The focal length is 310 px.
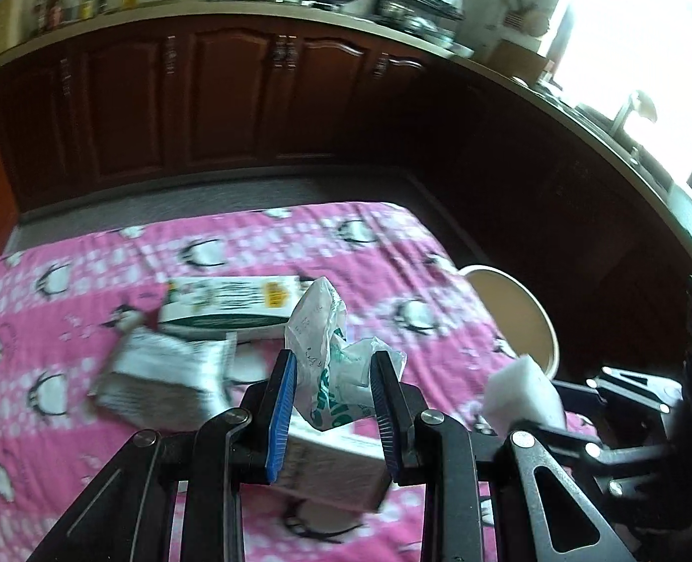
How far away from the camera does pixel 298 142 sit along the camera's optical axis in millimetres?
1251

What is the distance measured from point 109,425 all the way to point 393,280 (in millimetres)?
331

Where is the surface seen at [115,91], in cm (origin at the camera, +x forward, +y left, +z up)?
(67.9, 78.4, 66.8)

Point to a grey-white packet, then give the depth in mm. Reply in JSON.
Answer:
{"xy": [163, 380], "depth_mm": 183}

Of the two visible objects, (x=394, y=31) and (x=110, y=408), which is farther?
(x=394, y=31)

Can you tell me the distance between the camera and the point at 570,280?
945mm

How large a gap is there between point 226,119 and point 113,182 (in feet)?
1.757

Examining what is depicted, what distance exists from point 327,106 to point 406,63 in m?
0.430

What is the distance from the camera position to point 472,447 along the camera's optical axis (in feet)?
0.216

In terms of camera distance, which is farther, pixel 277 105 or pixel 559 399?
pixel 277 105

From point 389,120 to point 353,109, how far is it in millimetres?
216

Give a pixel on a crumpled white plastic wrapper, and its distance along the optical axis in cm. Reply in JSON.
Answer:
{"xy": [322, 340], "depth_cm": 12.0}

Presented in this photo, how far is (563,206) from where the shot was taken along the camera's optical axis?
3.004 ft

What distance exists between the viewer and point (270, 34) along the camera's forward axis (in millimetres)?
806

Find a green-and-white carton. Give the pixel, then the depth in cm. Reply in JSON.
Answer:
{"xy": [228, 303], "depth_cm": 23.9}

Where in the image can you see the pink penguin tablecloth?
(39,311)

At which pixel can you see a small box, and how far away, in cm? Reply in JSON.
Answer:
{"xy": [332, 464], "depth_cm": 17.5}

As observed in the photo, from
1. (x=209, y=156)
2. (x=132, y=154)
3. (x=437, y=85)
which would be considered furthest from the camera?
(x=437, y=85)

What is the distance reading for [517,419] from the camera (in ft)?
0.416

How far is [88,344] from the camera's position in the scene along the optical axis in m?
0.205

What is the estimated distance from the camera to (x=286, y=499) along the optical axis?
0.602ft

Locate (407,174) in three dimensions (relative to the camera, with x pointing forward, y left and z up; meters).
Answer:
(1.653, -0.351, 0.610)
